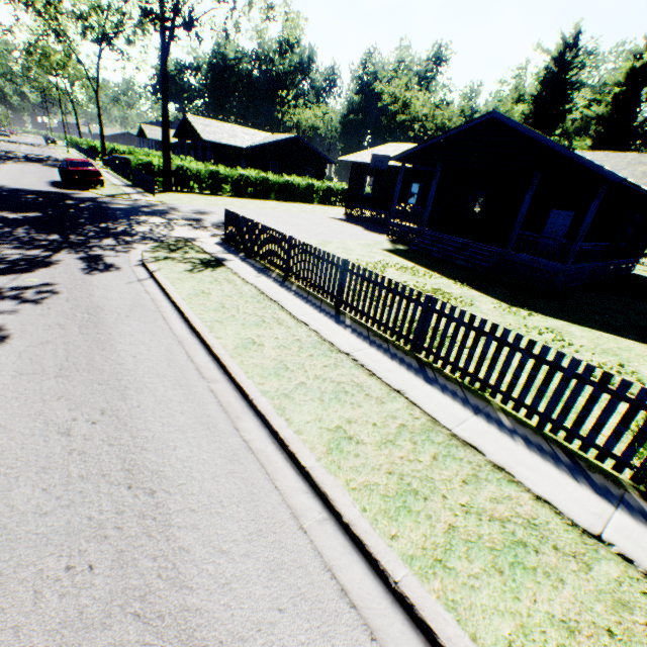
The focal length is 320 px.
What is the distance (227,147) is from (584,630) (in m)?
47.0

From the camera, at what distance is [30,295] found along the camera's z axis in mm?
6566

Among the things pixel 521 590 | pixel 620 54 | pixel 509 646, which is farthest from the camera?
pixel 620 54

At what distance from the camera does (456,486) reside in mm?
3666

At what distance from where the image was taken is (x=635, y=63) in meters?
42.3

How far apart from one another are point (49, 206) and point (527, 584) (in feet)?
64.4

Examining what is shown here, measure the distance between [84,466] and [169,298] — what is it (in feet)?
15.4

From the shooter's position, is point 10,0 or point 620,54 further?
point 620,54

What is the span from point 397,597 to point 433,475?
4.46 ft

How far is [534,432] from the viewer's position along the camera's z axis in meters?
4.77

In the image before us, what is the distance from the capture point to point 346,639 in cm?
240

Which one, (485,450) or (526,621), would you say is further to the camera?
(485,450)

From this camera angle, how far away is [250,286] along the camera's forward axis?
862 cm

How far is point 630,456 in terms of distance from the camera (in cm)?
416

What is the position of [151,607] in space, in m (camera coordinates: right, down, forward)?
(-1.28, 2.10, 2.40)

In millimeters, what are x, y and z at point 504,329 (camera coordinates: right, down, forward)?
(2886, 88, 5145)

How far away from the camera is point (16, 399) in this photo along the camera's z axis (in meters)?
4.02

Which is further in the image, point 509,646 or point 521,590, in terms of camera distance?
point 521,590

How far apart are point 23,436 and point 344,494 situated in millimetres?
3561

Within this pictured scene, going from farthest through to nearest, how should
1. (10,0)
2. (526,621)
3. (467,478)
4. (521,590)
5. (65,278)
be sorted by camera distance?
(10,0)
(65,278)
(467,478)
(521,590)
(526,621)

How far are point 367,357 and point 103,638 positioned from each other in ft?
15.6

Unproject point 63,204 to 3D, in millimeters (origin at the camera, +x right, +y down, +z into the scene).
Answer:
(-12253, -5591, 15227)

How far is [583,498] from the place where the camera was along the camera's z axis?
3785mm
